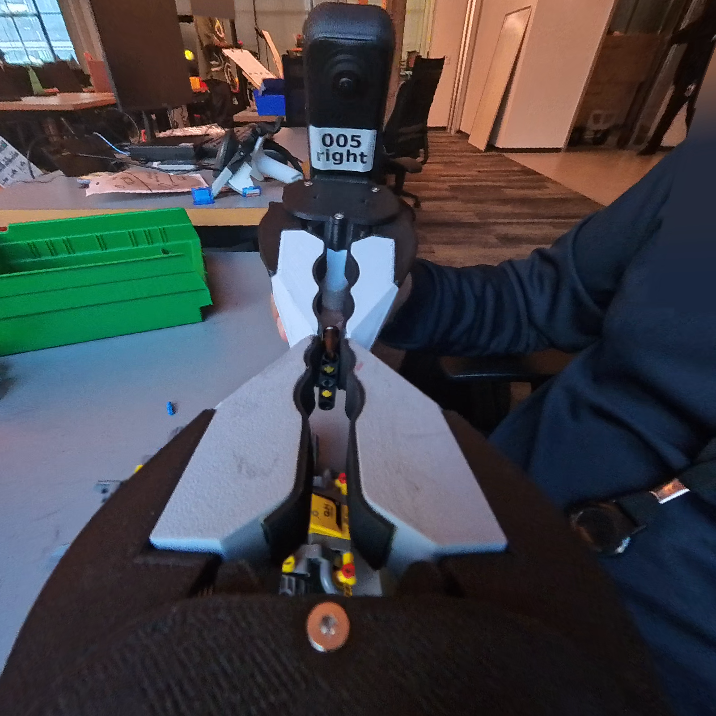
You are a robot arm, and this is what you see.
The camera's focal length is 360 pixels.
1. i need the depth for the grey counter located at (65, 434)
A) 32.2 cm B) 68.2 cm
A) 32.2 cm
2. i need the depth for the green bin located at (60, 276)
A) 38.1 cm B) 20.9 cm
A) 38.1 cm
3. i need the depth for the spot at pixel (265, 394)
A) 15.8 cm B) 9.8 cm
B) 9.8 cm
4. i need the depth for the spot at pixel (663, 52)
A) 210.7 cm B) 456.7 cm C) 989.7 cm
B) 456.7 cm
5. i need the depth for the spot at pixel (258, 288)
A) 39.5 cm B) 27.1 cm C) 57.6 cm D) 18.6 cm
C) 57.6 cm
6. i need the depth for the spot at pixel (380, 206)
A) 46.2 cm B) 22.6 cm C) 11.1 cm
B) 22.6 cm
